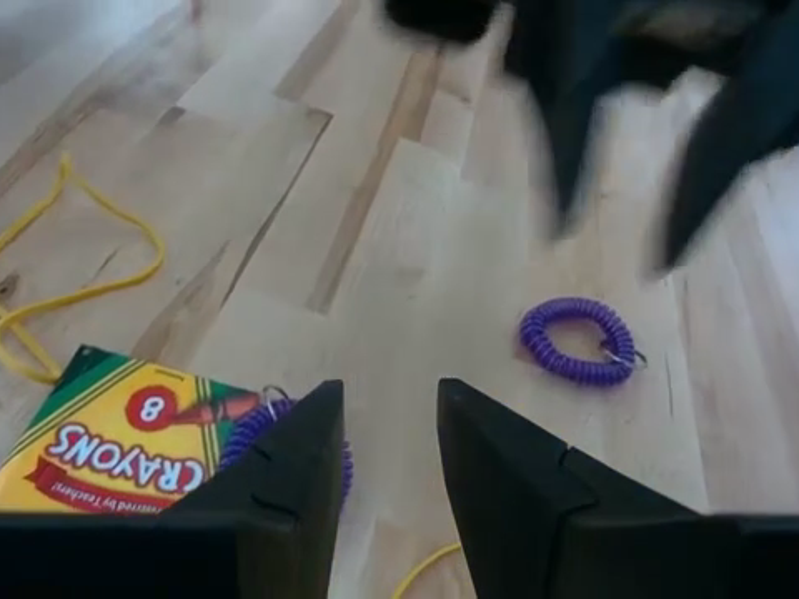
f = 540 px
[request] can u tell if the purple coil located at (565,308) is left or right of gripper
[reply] right
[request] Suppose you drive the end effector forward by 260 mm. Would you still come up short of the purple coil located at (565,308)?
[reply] No
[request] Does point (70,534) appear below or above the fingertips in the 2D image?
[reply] Below
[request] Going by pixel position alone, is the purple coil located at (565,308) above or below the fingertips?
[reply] Above
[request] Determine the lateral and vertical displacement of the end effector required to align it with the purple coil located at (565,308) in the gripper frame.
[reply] Right: 98 mm, down: 37 mm
